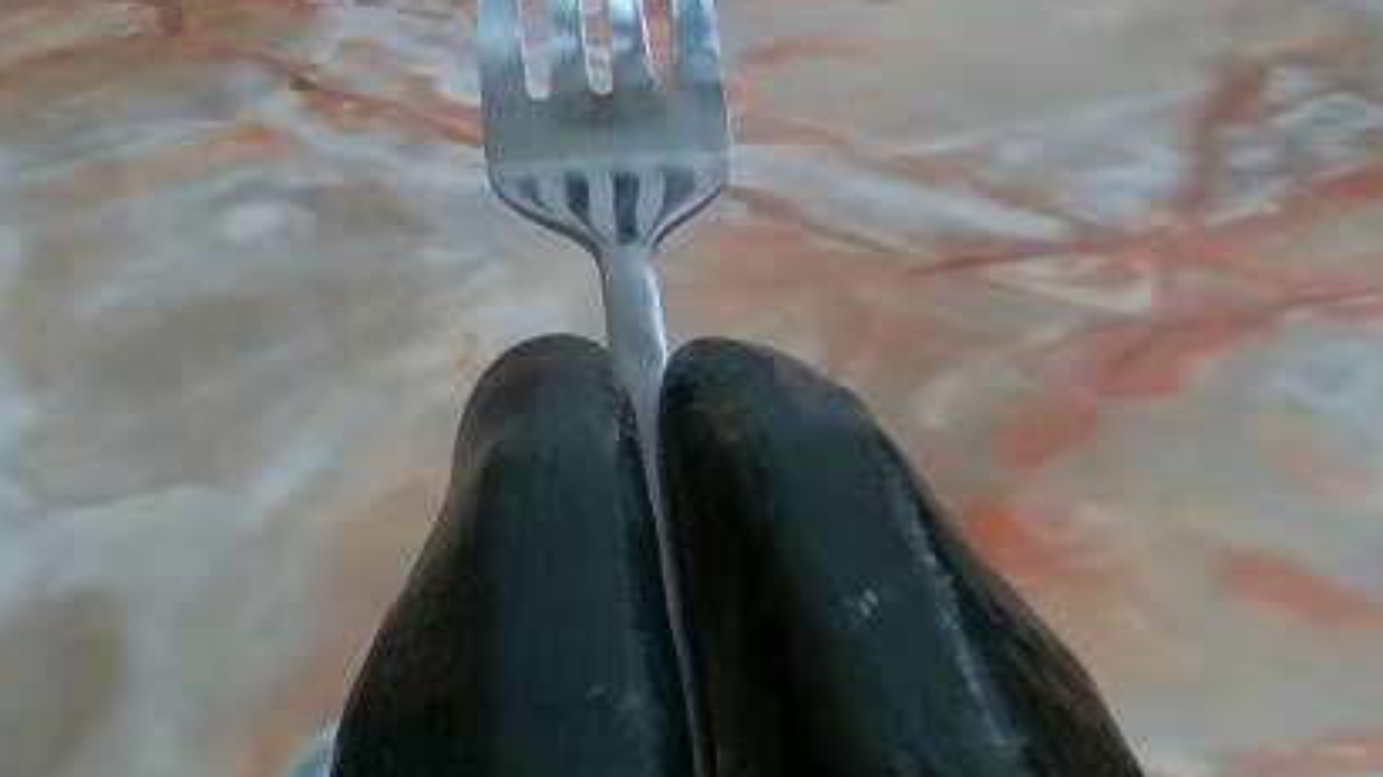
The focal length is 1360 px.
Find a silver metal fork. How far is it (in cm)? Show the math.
Position in the image: (614, 169)
Edge pixels: (489, 155), (726, 125)
Size in pixels = √((726 − 489)² + (155 − 125)²) = 239 px
Physical size ≈ 2.3 cm
Depth = focal length × physical size / size in pixels = 1360 × 2.3 / 239 = 13.1 cm
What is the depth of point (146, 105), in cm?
48.7
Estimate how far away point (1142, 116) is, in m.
0.45
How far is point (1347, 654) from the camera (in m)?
0.24
